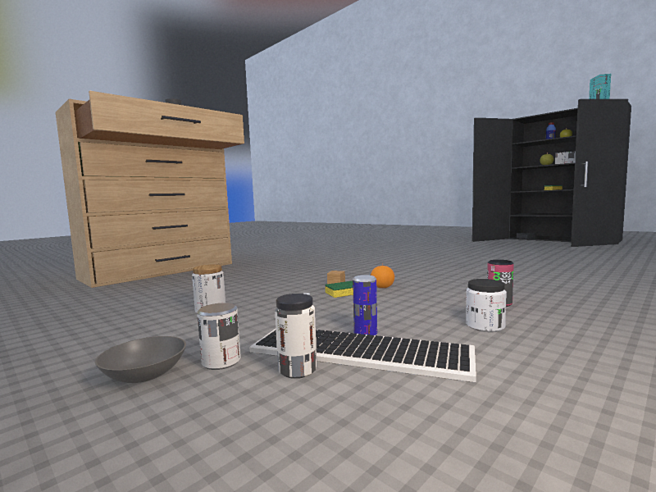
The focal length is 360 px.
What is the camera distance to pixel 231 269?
5.595 feet

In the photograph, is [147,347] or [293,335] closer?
[293,335]

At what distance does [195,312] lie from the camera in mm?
1029

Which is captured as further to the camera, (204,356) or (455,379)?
(204,356)

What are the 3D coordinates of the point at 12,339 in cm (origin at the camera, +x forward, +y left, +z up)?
(87.9, 76.1, -22.7)

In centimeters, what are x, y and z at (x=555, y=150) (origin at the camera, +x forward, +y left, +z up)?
(239.4, -149.5, 62.8)

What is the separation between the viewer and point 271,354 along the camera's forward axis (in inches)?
28.97

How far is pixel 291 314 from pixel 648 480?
1.585 ft

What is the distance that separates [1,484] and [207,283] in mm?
611

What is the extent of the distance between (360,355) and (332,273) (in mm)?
611

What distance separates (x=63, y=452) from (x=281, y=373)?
314 millimetres

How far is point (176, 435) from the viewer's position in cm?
49.4

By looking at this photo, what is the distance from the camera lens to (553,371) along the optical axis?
2.064ft

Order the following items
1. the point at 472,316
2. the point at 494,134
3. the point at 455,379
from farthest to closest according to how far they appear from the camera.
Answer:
the point at 494,134
the point at 472,316
the point at 455,379

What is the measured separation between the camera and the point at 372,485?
39.6 cm

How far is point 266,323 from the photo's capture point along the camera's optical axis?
932 millimetres

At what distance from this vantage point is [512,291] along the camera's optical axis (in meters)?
0.996
